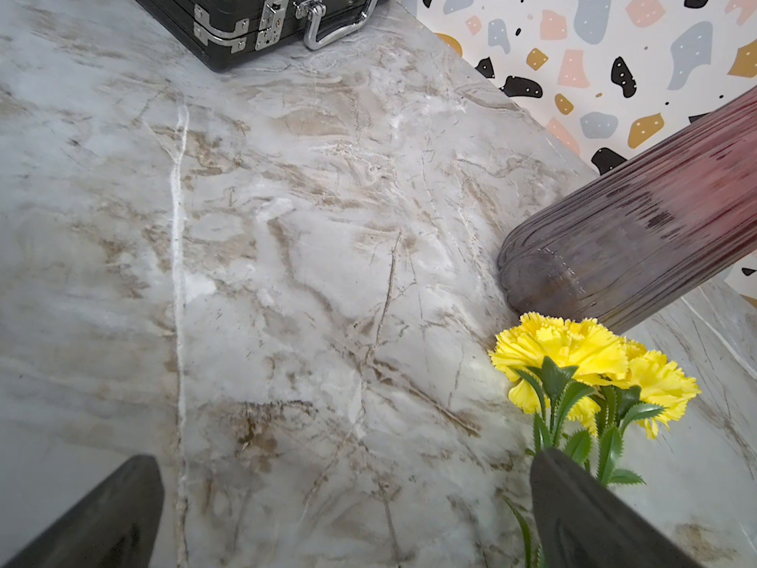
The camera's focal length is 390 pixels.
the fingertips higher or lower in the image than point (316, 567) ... higher
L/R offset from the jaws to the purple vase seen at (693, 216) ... right: 19 cm
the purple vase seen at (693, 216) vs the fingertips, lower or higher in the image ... higher
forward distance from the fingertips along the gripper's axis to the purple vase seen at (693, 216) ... 14 cm
